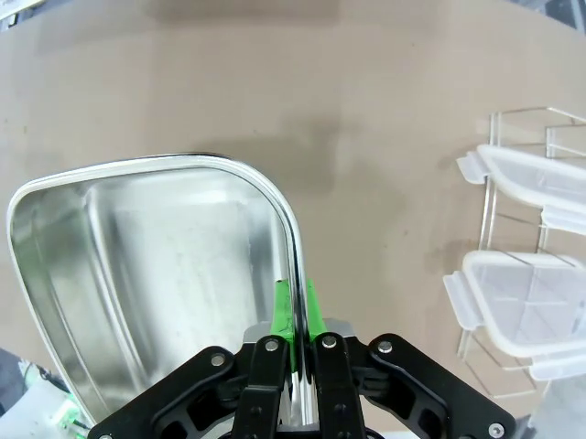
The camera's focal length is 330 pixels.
The depth of the spot at pixel [52, 43] is 33.0cm.
Looking through the camera, the spot at pixel [428, 111] is about 32.4cm away.
In this image, the spot at pixel [19, 362] is behind the spot at pixel [160, 144] by roughly 21.0cm.
Of the spot at pixel [506, 347] and the spot at pixel [491, 372], the more distant from the viewpoint is the spot at pixel [491, 372].
The range from the camera to the spot at pixel [415, 275] is 36.0cm.
distance from the spot at pixel [415, 275] to the spot at pixel [428, 111] is roughly 18.4cm
